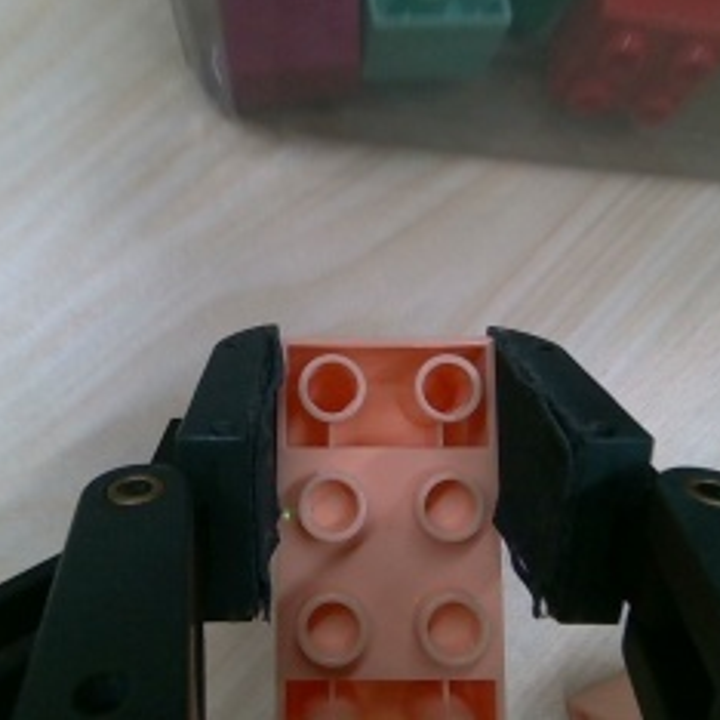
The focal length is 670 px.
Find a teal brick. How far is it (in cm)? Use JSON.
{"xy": [438, 20], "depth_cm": 12.0}
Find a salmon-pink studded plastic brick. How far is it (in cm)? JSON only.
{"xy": [386, 573], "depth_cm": 9.5}
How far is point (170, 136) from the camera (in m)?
0.162
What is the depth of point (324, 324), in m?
0.154
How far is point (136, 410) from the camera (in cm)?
14.4
